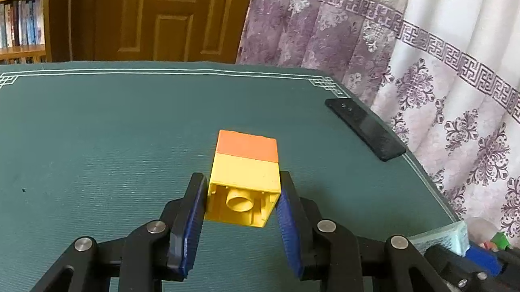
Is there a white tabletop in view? no
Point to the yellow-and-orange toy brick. <245, 174>
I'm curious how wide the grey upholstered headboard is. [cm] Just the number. no grey upholstered headboard in view
